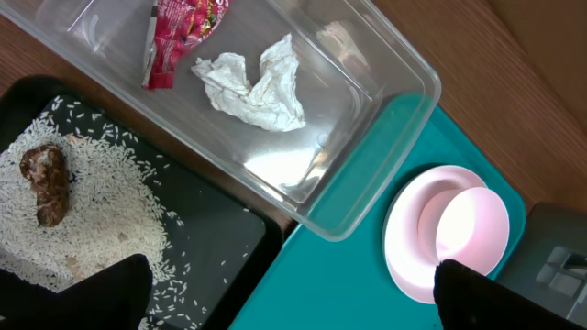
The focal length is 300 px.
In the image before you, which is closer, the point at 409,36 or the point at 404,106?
the point at 404,106

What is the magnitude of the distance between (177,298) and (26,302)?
5.24 inches

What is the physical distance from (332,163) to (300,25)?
0.530ft

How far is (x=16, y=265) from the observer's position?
27.3 centimetres

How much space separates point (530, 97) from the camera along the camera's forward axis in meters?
0.455

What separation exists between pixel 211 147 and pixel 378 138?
184 mm

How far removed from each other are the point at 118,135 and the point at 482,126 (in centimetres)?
46.9

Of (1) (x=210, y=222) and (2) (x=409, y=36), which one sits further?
(2) (x=409, y=36)

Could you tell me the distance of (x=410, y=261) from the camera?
39.3cm

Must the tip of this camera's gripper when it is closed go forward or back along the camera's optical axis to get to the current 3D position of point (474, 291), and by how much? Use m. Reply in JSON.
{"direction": "back", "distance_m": 0.019}

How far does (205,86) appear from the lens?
0.953 ft

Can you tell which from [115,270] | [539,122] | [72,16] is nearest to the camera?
[115,270]

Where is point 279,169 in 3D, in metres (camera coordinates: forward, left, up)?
(0.341, 0.018, -0.003)

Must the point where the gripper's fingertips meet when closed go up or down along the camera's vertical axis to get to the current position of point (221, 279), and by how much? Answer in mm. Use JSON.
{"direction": "down", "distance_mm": 92}

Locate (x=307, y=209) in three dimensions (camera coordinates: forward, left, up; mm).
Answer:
(347, -15, -50)

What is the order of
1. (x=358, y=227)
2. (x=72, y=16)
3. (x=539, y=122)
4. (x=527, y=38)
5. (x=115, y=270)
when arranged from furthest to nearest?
1. (x=539, y=122)
2. (x=527, y=38)
3. (x=358, y=227)
4. (x=72, y=16)
5. (x=115, y=270)

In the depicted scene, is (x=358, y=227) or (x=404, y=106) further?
(x=358, y=227)

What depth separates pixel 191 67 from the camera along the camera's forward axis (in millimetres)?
302

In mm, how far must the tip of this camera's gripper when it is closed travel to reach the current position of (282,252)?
255

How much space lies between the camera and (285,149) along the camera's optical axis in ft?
1.120

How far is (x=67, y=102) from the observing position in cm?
27.6

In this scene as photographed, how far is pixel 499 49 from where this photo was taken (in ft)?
1.411

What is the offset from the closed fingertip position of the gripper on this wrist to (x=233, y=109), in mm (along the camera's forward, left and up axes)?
(195, 59, 89)

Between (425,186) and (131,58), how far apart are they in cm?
36.6

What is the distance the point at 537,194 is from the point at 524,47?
0.758ft

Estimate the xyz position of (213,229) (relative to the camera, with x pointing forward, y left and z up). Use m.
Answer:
(0.324, 0.089, -0.069)

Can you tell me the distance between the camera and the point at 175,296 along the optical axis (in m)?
0.317
